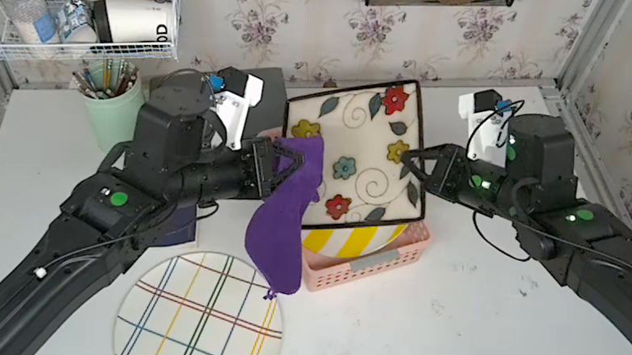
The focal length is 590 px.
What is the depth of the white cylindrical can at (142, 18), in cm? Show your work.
True size ≈ 11.2 cm
Edges: (107, 18), (176, 18)
Size in pixels = 176 − 107 = 69 px
Distance = focal length × true size ÷ size in pixels = 590 × 11.2 ÷ 69 = 95.8 cm
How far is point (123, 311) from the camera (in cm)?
90.7
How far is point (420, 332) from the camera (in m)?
0.899
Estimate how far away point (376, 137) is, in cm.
85.2
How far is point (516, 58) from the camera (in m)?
1.239
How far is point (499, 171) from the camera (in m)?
0.686
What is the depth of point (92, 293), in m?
0.502
